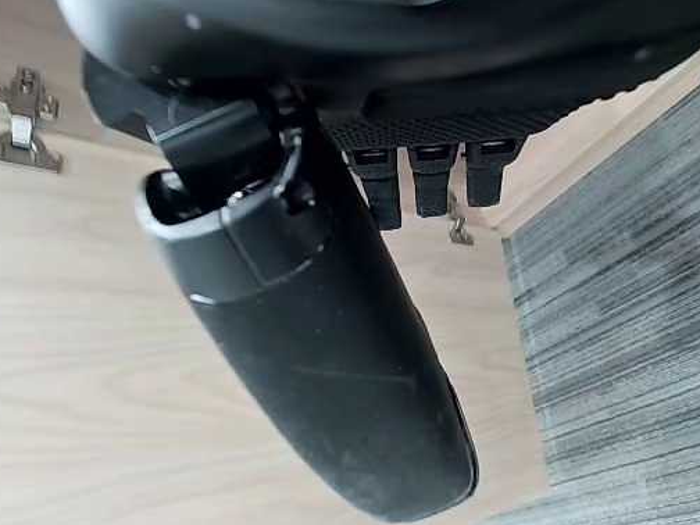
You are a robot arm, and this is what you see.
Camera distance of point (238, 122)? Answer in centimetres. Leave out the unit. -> 5.8
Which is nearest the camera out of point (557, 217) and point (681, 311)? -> point (681, 311)
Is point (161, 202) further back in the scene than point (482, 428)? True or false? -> False
